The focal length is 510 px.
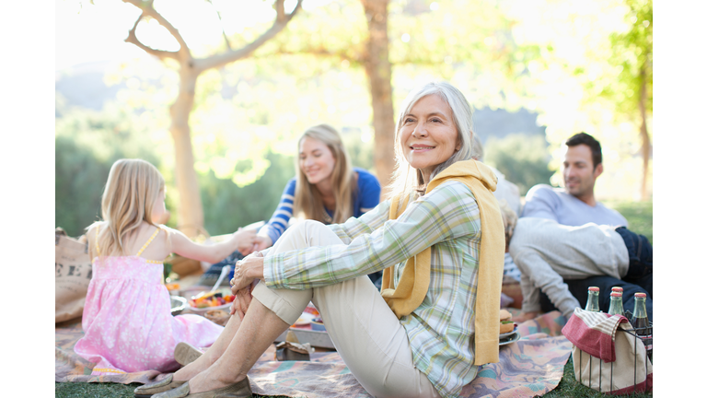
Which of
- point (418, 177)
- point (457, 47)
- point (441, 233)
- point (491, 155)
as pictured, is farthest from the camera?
point (491, 155)

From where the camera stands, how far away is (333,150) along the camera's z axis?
3898 millimetres

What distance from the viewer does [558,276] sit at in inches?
117

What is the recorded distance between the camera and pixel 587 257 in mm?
2953

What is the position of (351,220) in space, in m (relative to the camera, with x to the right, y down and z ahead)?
(-0.01, 0.10, 2.29)

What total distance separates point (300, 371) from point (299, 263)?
0.91m

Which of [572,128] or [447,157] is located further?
[572,128]

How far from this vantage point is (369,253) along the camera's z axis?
5.60 feet

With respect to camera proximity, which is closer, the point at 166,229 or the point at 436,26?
the point at 166,229

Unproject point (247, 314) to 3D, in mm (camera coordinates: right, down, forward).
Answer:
(-379, 412, 1826)

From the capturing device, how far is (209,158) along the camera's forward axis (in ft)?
35.6

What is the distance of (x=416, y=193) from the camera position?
6.97ft

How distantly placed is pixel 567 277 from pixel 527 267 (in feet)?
0.88

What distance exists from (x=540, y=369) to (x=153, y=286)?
1.95 meters

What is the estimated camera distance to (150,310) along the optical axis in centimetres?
260

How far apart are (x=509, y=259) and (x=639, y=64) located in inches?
237

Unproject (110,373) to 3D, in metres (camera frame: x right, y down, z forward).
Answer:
(-1.15, 0.83, 2.43)

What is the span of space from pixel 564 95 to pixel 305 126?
5.05 meters

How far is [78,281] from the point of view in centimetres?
352

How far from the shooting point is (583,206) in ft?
12.2

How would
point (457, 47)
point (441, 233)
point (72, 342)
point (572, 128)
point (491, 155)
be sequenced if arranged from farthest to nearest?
point (491, 155), point (572, 128), point (457, 47), point (72, 342), point (441, 233)

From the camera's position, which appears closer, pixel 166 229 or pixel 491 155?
pixel 166 229

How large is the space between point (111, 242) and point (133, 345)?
0.53m
